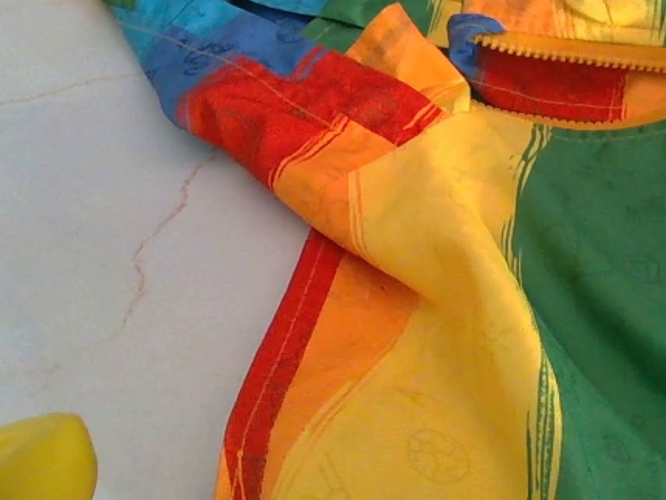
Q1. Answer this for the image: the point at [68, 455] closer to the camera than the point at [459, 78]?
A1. Yes

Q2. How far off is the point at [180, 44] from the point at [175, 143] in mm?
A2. Around 41 mm

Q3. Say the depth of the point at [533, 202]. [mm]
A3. Around 194 mm

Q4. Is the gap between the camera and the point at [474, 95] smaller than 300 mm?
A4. Yes

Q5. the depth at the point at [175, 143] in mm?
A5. Around 257 mm

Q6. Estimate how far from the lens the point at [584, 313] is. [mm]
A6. Around 169 mm

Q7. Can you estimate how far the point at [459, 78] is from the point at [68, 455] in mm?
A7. Around 179 mm

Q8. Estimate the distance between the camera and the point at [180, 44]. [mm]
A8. Around 252 mm

